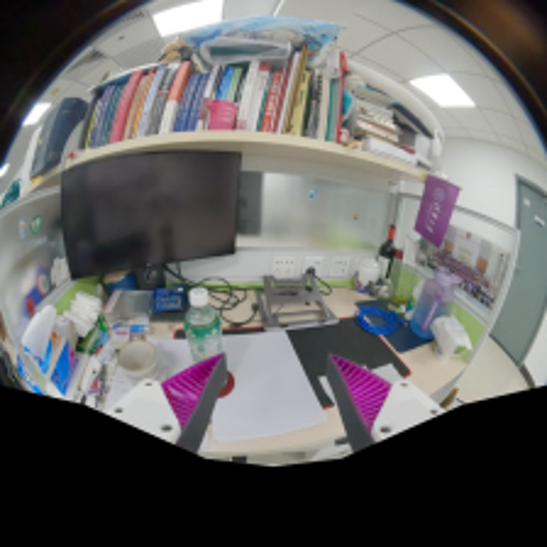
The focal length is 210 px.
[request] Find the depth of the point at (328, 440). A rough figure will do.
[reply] 30 centimeters
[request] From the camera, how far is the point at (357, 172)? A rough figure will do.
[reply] 70 centimeters
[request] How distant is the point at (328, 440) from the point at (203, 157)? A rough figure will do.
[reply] 73 centimeters
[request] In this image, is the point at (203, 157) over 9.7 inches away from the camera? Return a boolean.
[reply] True
